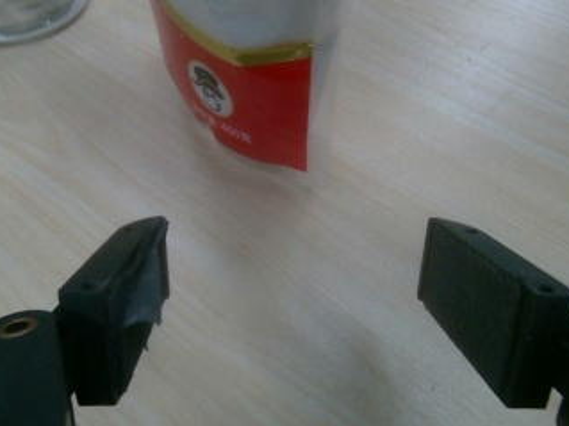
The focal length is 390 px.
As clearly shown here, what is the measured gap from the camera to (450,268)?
8.8cm

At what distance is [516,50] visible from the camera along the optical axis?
0.219m

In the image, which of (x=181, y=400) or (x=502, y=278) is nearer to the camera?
(x=502, y=278)

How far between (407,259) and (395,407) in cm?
5.2

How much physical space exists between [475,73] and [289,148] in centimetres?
12.7

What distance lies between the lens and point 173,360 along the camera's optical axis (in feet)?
0.403

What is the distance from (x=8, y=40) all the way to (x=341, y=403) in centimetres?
25.1

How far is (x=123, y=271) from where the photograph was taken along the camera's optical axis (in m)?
0.069

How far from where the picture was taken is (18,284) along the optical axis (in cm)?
13.4

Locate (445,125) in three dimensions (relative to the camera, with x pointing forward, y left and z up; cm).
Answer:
(18.6, -7.5, 4.1)

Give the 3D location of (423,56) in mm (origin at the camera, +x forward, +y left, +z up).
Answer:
(213, -74, 84)

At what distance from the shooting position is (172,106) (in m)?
0.185

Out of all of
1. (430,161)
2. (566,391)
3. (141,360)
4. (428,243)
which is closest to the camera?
(566,391)

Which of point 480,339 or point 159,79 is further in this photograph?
point 159,79

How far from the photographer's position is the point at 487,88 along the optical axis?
202 millimetres

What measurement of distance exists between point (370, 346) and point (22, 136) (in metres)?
0.175

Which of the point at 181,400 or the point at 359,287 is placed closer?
the point at 181,400

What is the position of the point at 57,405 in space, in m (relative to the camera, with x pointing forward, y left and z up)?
(0.047, 0.028, -0.024)

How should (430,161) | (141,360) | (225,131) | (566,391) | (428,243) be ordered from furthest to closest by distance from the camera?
1. (430,161)
2. (225,131)
3. (141,360)
4. (428,243)
5. (566,391)

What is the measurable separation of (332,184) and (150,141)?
84 millimetres

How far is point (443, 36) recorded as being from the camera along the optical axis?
22.4 centimetres

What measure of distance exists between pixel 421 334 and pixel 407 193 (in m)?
0.058

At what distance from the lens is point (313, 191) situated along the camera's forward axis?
6.37 inches
